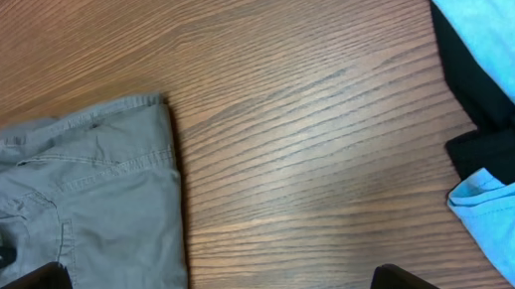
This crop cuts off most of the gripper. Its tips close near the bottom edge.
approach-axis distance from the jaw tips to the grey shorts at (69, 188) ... 0.253 m
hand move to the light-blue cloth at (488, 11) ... Right 0.205 m, up 0.075 m, forward 0.202 m
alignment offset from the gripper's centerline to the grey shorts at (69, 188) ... Left 0.176 m, down 0.110 m
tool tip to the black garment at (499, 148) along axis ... 0.143 m
